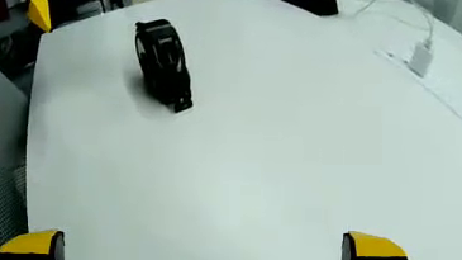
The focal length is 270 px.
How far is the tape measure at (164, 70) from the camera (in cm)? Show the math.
Actual span ≈ 11.4 cm
Endpoints: (152, 21), (175, 112)
Span in pixels = √((175 - 152)² + (112 - 21)²) = 94 px
Depth = focal length × actual span / span in pixels = 270 × 11.4 / 94 = 32.7 cm
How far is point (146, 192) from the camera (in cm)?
22.3
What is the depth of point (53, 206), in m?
0.207
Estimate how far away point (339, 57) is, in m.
0.380
